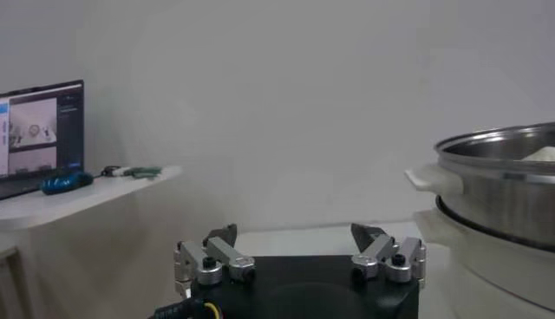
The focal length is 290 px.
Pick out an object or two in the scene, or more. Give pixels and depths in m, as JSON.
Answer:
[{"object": "steamer", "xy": [508, 195], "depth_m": 0.241}]

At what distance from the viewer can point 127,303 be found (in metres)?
0.887

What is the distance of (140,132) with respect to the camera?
0.777 m

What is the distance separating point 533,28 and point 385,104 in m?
0.314

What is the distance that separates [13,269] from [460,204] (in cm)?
130.7

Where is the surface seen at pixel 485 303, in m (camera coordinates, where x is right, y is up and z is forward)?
(0.209, -0.144, 0.287)

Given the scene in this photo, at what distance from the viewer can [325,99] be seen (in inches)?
26.44

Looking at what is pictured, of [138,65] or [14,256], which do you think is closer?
[138,65]

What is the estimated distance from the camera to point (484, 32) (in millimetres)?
587

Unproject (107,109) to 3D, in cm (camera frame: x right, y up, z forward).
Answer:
(-48.0, 14.6, 78.4)

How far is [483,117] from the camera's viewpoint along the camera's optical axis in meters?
0.615

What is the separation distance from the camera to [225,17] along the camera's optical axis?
2.242 feet

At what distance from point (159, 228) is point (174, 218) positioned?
6.1 centimetres

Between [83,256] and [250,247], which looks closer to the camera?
[250,247]

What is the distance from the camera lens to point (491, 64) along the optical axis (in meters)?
0.595

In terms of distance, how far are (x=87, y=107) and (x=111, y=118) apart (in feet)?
0.269

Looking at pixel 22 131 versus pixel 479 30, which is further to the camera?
pixel 22 131

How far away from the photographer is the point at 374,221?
705 mm
